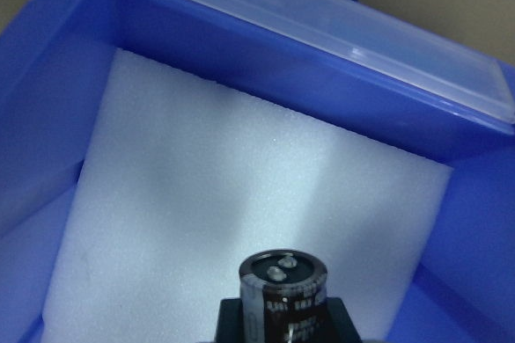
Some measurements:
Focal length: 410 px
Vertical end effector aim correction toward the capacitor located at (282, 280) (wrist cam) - Up
